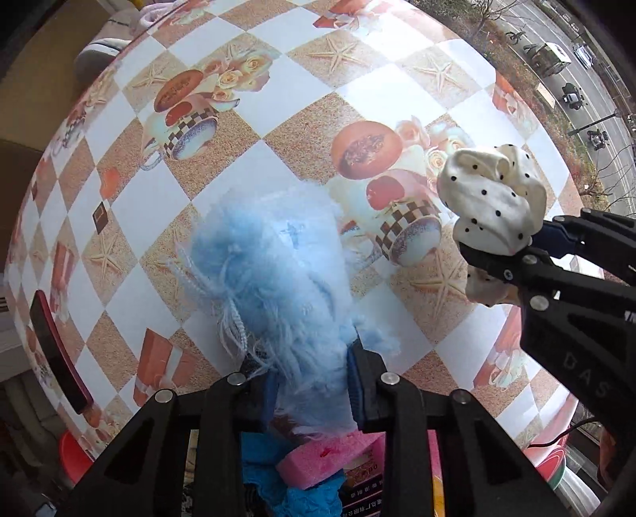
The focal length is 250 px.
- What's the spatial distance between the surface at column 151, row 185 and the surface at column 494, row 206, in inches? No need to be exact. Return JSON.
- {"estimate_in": 8}
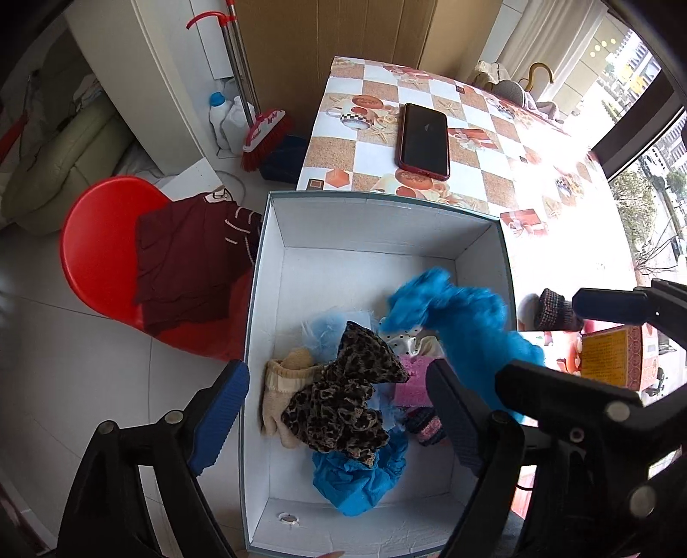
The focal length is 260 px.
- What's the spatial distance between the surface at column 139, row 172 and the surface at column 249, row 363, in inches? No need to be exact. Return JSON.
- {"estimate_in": 54}
